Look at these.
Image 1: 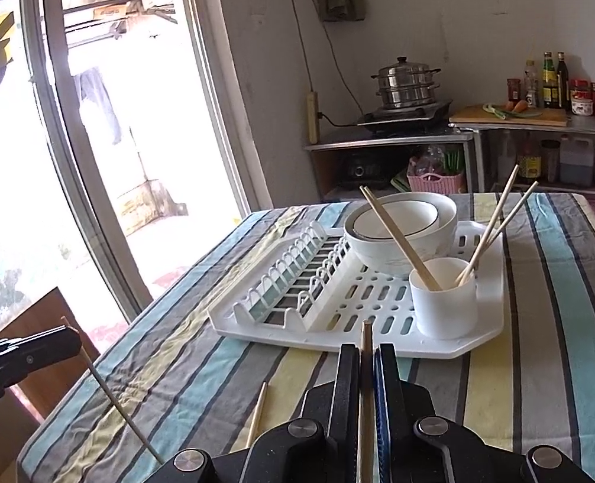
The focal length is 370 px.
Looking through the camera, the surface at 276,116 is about 144.9 cm away.
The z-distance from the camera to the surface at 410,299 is 42.5 cm.
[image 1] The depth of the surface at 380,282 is 47.9 cm.
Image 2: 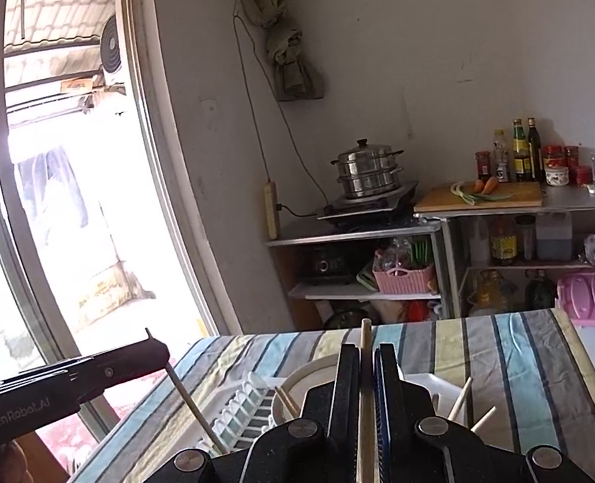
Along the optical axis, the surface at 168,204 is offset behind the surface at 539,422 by 100.3 cm.
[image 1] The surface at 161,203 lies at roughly 379.8 cm from the camera.
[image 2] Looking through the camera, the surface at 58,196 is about 228.7 cm away.
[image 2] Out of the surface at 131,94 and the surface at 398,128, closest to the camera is the surface at 131,94.
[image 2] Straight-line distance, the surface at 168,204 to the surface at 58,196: 166.1 cm.
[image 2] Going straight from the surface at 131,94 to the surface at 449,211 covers 125.9 cm.
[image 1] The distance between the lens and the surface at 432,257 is 42.5 cm.
